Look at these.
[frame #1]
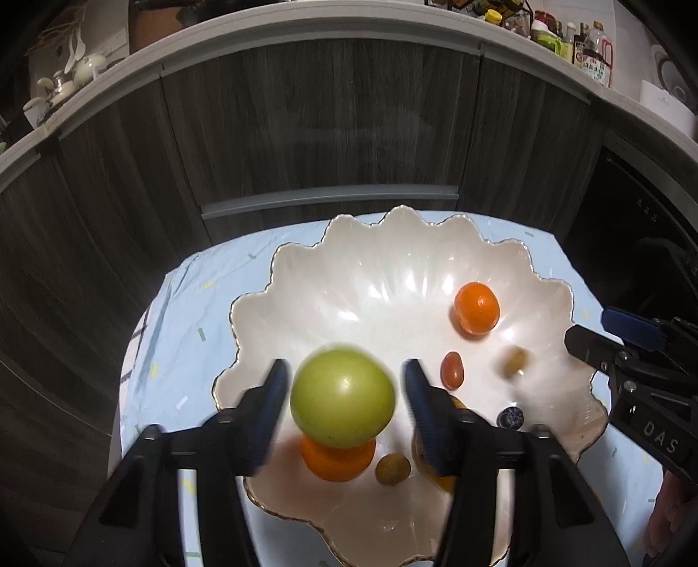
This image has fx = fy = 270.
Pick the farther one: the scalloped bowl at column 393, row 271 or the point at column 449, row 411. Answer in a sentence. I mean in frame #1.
The scalloped bowl at column 393, row 271 lies farther out.

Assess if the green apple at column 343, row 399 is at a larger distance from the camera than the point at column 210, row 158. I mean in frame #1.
no

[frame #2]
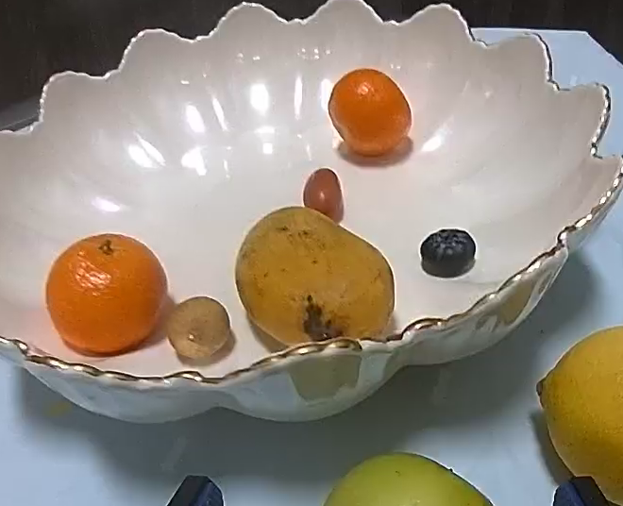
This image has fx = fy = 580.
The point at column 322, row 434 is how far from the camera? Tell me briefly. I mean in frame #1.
Approximately 96 mm.

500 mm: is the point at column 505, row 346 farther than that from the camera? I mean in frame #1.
no

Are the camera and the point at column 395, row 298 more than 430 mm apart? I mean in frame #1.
no

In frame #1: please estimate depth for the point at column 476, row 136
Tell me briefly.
Estimated at 437 mm.

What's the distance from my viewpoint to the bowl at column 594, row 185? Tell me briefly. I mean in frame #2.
Around 185 mm.

